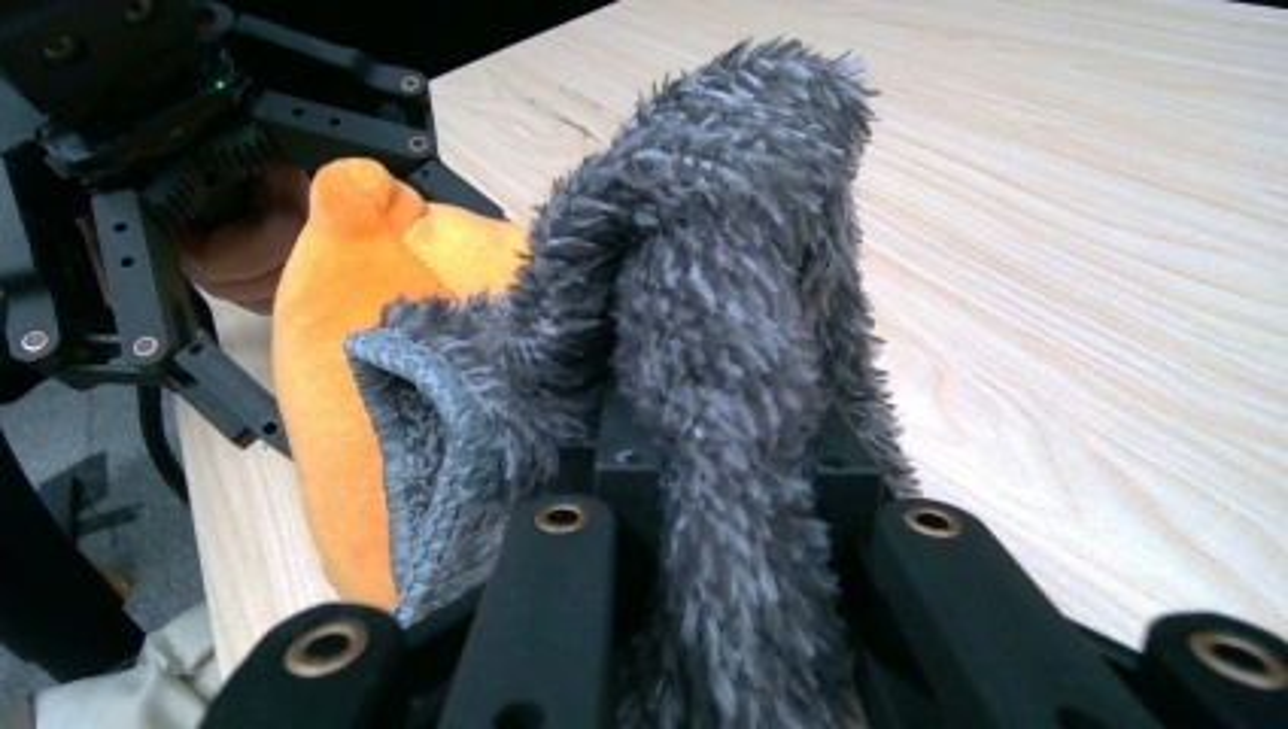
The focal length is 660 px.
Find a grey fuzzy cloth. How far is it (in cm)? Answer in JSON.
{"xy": [730, 320], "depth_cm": 7.6}
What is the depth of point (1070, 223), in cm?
28.0
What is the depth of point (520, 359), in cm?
9.1
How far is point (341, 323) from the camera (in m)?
0.134
